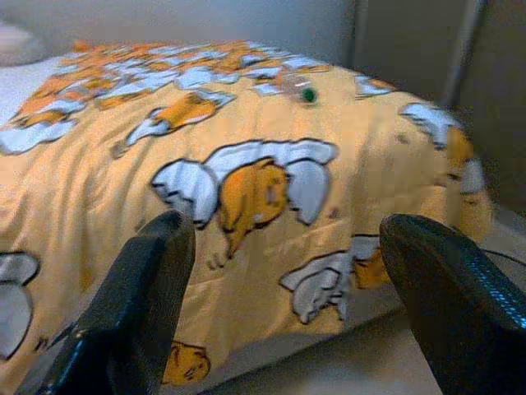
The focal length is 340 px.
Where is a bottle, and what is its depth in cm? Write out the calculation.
Location: (294, 85)
Opposite edges: (292, 99), (304, 77)
Size in pixels = sqrt((304 - 292)^2 + (99 - 77)^2) = 25 px
Real size: about 5.5 cm
Depth = focal length * real size / size in pixels = 340 * 5.5 / 25 = 74.8 cm
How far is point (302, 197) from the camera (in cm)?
57.9
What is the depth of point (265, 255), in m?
0.588
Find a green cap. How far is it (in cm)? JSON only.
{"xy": [309, 95], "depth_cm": 67.6}
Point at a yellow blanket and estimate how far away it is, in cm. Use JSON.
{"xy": [136, 132], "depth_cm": 57.7}
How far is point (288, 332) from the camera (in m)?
0.678
